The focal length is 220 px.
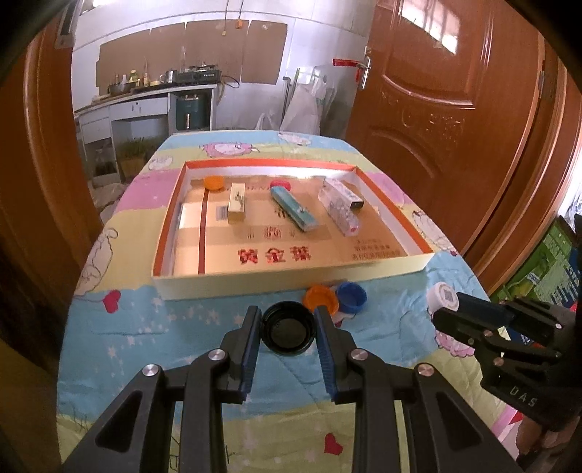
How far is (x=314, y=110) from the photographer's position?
48.62 inches

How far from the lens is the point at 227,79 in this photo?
1432mm

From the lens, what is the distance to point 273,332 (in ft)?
0.390

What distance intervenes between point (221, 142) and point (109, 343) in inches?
19.06

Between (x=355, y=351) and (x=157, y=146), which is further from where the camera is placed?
(x=157, y=146)

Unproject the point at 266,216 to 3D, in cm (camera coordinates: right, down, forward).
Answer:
(-2.8, -4.6, 26.9)

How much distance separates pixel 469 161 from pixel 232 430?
741 mm

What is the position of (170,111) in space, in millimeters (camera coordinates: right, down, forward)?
(-853, -1029, 1193)

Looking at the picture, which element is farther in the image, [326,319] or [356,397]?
[326,319]

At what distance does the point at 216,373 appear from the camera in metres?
0.072

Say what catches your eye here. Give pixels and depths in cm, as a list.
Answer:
- wooden door (455, 109): 42.0 cm
- orange cap (213, 182): 29.8 cm
- shallow cardboard box (291, 282): 19.6 cm
- blue cap (351, 297): 20.5 cm
- white cap (443, 297): 14.1 cm
- black bottle cap (288, 333): 11.9 cm

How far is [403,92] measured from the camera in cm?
59.7

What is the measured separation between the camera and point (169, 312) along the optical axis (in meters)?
0.167

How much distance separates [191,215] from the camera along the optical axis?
247 mm

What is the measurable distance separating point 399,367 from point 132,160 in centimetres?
198.9

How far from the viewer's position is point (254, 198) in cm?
29.3

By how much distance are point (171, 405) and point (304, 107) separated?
5.147 feet

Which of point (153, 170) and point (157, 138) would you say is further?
point (157, 138)
